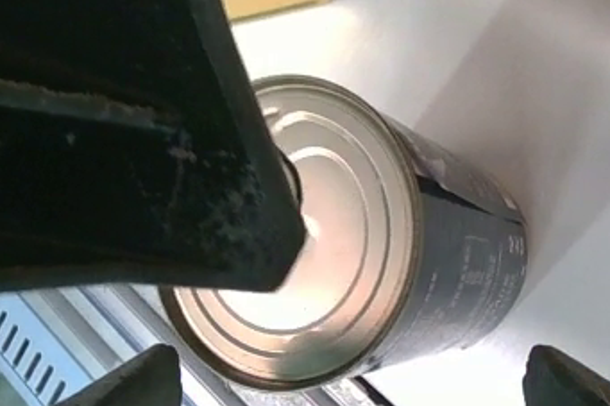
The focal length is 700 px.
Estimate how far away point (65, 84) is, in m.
0.074
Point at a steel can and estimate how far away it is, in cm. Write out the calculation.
Location: (408, 270)
Opposite edges: (295, 389), (412, 134)
Apparent size = sqrt((412 - 295)^2 + (389 - 134)^2) = 281 px
True size: about 6.5 cm
Depth = focal length * true size / apparent size = 700 * 6.5 / 281 = 16.2 cm
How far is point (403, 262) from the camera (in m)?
0.152
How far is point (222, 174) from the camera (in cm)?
9.2
